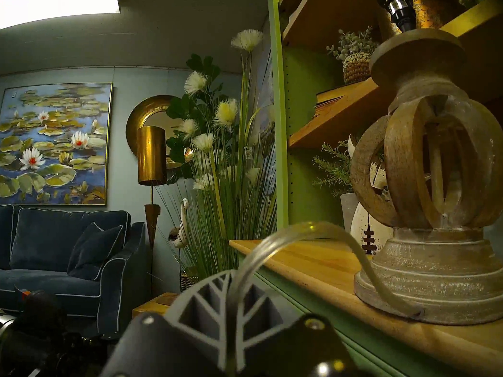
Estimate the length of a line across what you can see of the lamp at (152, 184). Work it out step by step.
Physical size ≈ 88.3 cm
Opposite edges: (150, 126), (154, 241)
Size in the image = √((154 − 150)² + (241 − 126)²) = 115 px
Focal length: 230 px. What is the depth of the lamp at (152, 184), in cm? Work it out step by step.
Distance from the camera = focal length × physical size ÷ size in the image = 230 × 88.3 ÷ 115 = 176.6 cm
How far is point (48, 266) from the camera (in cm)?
149.4
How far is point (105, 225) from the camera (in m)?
1.642
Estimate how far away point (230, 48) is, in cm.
214.4
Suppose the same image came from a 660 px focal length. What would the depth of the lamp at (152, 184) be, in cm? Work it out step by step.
Distance from the camera = focal length × physical size ÷ size in the image = 660 × 88.3 ÷ 115 = 506.8 cm
